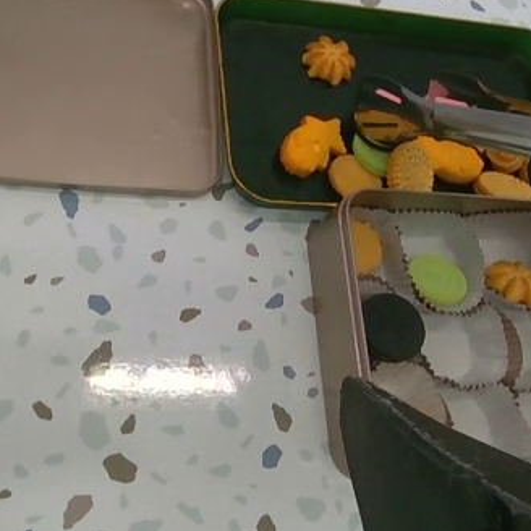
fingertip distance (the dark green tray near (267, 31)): 43.3 centimeters.
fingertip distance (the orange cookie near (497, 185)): 42.8 centimeters.
